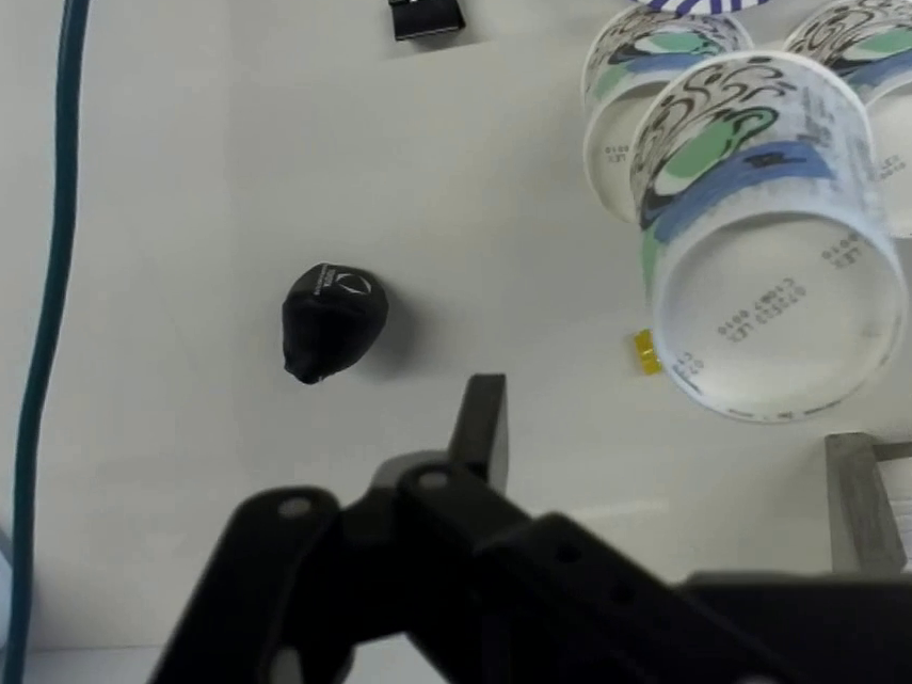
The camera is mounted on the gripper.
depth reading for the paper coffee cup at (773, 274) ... 188 mm
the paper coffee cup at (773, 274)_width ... 58 mm
